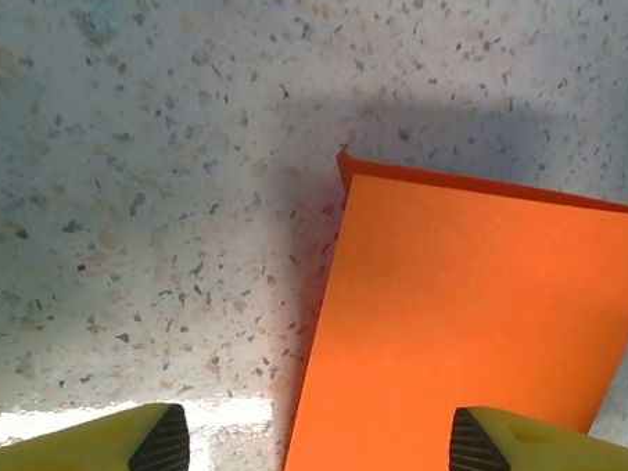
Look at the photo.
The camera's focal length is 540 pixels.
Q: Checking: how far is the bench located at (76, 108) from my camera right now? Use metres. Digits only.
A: 0.104
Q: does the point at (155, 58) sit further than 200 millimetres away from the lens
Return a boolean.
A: False
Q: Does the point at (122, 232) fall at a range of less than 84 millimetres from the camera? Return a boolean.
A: False
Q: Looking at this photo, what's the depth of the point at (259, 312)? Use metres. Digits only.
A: 0.134
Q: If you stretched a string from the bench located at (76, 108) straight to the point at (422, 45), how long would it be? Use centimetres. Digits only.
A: 9.1
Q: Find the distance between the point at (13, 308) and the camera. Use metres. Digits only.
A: 0.104
